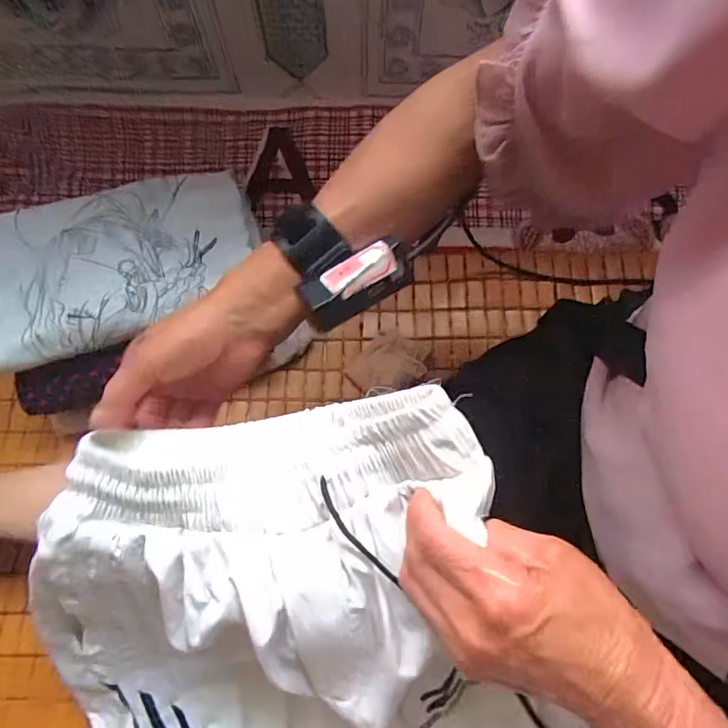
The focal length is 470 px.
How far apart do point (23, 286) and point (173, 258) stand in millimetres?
134

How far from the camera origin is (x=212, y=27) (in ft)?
1.59

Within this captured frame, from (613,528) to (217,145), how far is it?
1.903 ft

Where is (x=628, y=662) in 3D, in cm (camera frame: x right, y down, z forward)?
(10.9, 12.2, 20.0)

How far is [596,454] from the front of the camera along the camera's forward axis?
0.32m

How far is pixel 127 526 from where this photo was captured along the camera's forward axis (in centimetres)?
29.1

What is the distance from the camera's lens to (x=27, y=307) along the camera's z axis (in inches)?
16.22

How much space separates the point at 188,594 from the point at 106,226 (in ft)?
1.15

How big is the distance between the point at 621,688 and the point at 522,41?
30.3 centimetres

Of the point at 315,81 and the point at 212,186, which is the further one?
the point at 315,81

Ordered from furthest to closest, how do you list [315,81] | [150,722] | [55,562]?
[315,81] > [150,722] > [55,562]

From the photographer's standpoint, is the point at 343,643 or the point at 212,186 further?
the point at 212,186

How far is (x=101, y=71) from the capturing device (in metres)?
0.54

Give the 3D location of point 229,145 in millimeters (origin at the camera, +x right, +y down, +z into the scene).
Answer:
(-171, -277, 576)

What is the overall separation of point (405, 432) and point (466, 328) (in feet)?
0.97

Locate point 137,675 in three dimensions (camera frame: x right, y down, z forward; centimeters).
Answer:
(-19.1, 26.1, 39.5)

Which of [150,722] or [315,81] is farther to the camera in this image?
[315,81]

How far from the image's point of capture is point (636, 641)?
0.20 metres

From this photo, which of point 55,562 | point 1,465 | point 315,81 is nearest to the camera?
point 55,562

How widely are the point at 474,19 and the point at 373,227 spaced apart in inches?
13.06

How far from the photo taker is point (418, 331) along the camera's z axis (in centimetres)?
52.8

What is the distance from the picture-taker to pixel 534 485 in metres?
0.39

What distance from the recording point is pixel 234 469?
0.29 meters
